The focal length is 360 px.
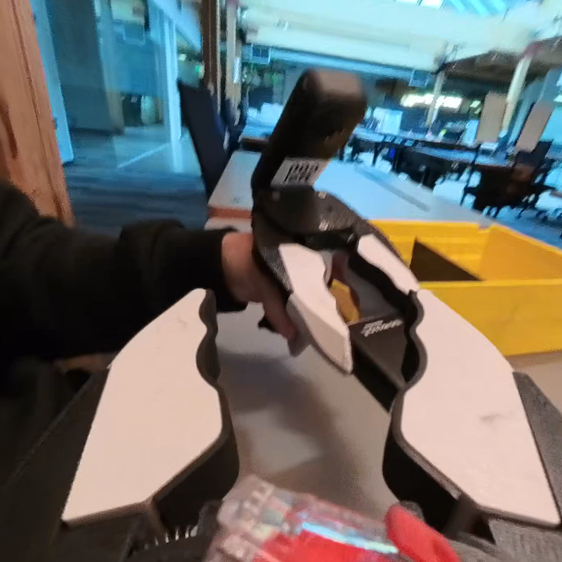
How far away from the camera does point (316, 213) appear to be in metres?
0.27

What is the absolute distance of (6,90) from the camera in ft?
2.31

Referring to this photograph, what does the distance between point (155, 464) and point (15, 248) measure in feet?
1.08

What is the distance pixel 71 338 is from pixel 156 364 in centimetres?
29.0

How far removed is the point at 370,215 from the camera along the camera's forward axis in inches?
35.09

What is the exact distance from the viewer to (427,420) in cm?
7.1

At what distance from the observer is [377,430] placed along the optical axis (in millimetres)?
284

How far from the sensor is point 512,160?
10.274 ft

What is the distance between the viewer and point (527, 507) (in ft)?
0.18

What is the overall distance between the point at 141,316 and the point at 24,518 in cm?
28.2

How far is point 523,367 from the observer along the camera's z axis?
38.2 cm

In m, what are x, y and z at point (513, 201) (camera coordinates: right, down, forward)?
(2.328, -0.786, 3.515)

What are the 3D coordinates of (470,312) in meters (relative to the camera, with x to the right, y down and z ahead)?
(0.188, 0.032, 0.341)

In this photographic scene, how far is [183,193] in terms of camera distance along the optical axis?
4433 millimetres

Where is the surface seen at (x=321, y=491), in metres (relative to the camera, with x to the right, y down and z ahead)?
(0.028, 0.143, 0.231)
